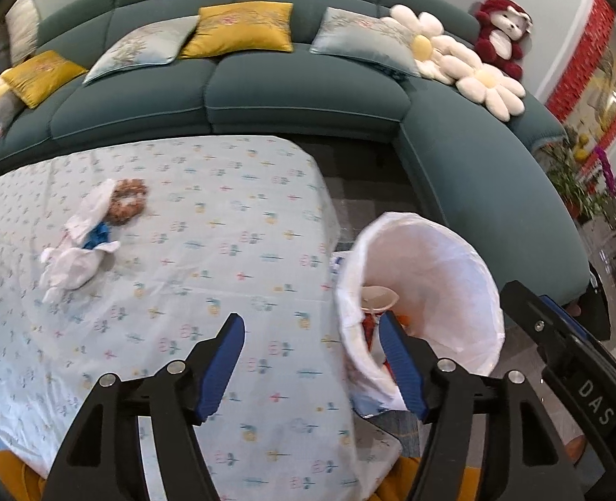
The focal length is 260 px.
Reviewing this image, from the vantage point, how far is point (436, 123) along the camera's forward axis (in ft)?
2.255

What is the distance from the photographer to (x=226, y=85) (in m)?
0.657

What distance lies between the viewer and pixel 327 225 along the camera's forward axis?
363 mm

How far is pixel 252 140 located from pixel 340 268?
0.277m

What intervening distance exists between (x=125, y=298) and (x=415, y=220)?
1.274ft

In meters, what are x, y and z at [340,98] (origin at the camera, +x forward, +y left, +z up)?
(0.731, -0.106, 0.496)

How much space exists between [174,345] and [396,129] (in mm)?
941

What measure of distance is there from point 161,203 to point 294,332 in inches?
9.93

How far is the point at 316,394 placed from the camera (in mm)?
231

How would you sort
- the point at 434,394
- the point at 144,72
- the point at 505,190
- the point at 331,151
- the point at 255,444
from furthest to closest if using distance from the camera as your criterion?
the point at 331,151 → the point at 144,72 → the point at 505,190 → the point at 255,444 → the point at 434,394

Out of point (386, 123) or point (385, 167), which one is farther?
point (385, 167)

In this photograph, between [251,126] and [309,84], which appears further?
[251,126]

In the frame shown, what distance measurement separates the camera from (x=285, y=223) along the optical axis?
331 mm

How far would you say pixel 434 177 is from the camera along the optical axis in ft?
2.093

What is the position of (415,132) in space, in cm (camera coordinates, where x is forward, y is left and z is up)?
(72.7, -35.3, 38.6)

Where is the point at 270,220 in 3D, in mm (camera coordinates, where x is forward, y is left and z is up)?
(330, 49, 40)

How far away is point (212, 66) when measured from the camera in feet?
2.281

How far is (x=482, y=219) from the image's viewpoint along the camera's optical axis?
511 mm

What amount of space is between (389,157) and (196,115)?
864mm

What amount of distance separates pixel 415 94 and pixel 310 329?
0.946m

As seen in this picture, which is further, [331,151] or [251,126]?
[331,151]

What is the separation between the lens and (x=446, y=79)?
93.7cm

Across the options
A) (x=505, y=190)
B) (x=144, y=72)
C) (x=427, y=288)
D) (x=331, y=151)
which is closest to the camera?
(x=427, y=288)
